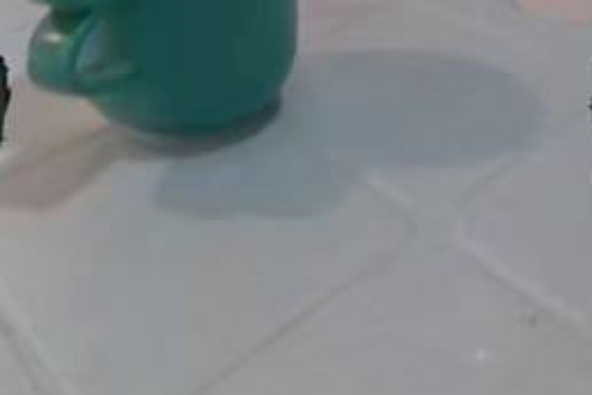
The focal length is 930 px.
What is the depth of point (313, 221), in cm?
25.5
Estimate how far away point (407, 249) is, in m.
0.24
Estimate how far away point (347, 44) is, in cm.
36.1
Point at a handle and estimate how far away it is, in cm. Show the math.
Location: (56, 51)
Opposite edges: (79, 95), (84, 15)
Span in the image = √((84 − 79)² + (95 − 15)²) = 80 px
Physical span ≈ 2.2 cm
Distance from the camera = focal length × physical span ÷ span in the image = 930 × 2.2 ÷ 80 = 25.6 cm
